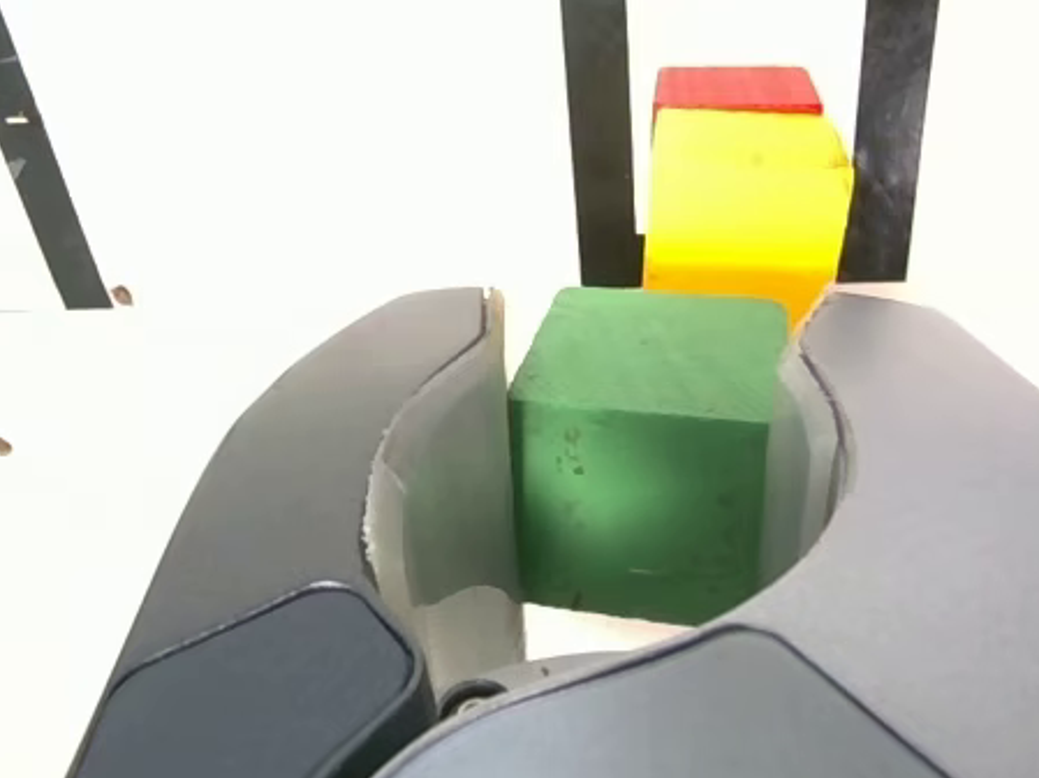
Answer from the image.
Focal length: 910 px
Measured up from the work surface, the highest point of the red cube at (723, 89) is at 1.6in.
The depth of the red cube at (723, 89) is 8.8in.
